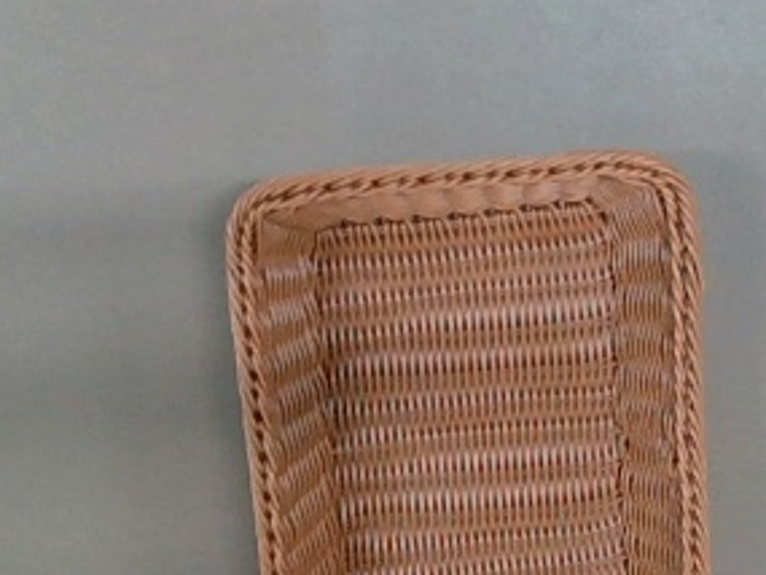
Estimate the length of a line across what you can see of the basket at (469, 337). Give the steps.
Physical size ≈ 23.9 cm
Opposite edges: (254, 479), (699, 447)
Size in the image = sqrt((699 - 254)^2 + (479 - 447)^2) = 446 px
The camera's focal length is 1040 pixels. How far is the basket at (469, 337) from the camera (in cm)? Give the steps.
Depth = focal length * physical size / size in the image = 1040 * 23.9 / 446 = 55.7 cm
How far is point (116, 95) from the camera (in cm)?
58.5
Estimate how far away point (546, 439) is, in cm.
61.3
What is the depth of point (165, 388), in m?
0.609
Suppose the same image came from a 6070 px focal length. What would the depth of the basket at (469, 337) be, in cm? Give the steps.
Depth = focal length * physical size / size in the image = 6070 * 23.9 / 446 = 325.3 cm
